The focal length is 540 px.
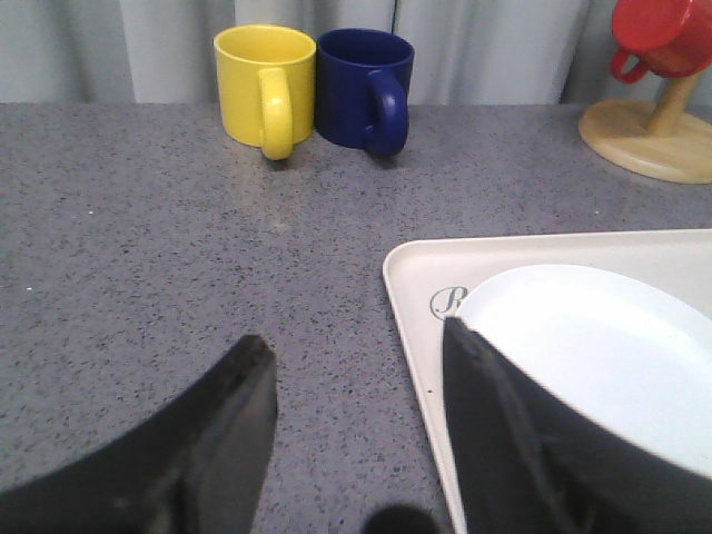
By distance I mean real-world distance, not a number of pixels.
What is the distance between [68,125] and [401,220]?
0.324 metres

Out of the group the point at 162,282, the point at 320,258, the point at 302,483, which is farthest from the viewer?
the point at 320,258

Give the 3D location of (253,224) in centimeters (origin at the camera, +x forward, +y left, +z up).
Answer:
(41.9, 8.0, 1.4)

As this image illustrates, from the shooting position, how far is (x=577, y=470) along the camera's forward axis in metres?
0.068

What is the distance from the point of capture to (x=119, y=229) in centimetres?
40.2

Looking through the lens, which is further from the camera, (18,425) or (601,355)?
(601,355)

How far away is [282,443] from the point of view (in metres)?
0.283

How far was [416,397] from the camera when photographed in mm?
303

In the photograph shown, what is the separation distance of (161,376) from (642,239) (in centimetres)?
36.1

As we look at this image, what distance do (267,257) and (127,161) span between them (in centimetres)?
17.5

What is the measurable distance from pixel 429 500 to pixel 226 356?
0.203 m

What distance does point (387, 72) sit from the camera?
465 mm

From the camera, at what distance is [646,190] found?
1.647 ft

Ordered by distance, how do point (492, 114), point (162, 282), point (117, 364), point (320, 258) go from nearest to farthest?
point (117, 364) < point (162, 282) < point (320, 258) < point (492, 114)

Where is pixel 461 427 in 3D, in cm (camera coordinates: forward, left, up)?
(10.8, -2.0, -3.6)

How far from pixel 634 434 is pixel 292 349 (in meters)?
0.198

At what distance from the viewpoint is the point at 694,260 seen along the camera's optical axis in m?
0.424

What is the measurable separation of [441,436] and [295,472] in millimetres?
78

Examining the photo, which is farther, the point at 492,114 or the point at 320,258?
the point at 492,114

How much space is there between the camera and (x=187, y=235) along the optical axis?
1.322 feet

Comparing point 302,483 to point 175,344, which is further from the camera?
point 175,344

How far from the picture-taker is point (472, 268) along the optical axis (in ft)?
1.298

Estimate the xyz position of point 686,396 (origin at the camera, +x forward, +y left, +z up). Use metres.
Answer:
(0.324, -0.194, -0.091)
